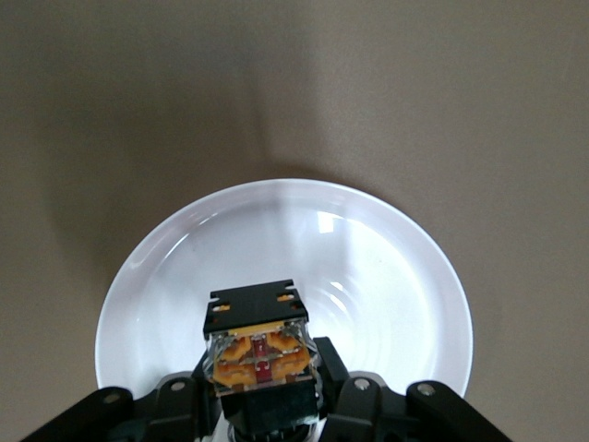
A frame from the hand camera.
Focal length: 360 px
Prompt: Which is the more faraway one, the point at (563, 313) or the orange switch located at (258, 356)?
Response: point at (563, 313)

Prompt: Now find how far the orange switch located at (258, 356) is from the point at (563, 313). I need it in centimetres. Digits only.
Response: 18.4

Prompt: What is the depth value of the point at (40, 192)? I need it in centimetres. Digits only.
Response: 16.6

